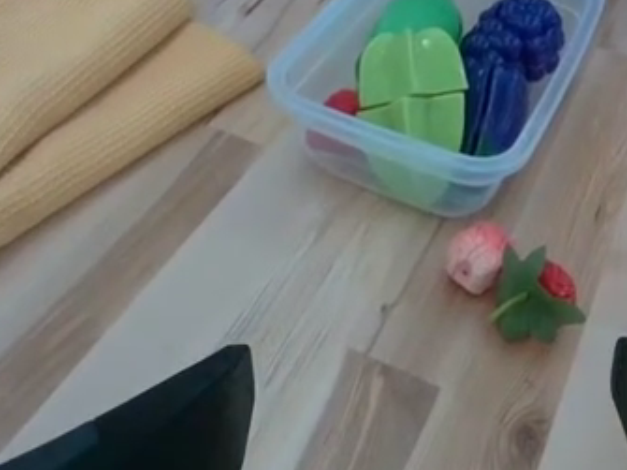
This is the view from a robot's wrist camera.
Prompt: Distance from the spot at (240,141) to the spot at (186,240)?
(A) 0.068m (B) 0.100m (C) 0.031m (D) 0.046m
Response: (A) 0.068m

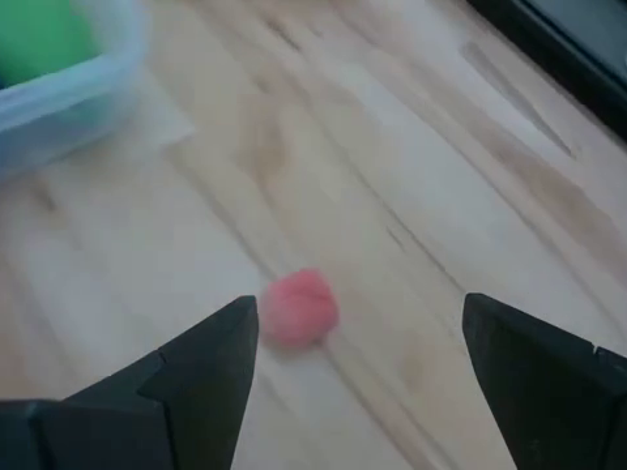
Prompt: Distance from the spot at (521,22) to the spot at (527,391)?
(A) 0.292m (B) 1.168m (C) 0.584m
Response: (A) 0.292m

